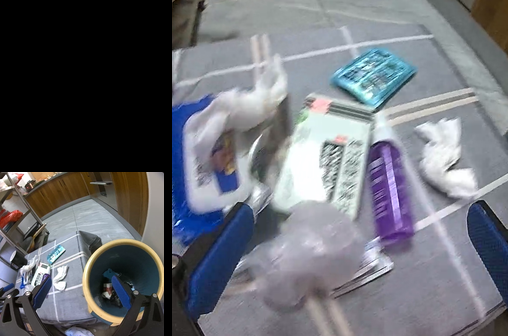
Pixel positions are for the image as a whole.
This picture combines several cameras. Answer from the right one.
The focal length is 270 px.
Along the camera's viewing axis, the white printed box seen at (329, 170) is 22.8 centimetres out.
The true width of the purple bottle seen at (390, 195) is 3.1 centimetres.
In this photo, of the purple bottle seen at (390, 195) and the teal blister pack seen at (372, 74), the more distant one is the teal blister pack.
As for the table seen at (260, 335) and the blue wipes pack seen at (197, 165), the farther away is the blue wipes pack.
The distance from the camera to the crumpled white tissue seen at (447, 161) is 25.9 centimetres.
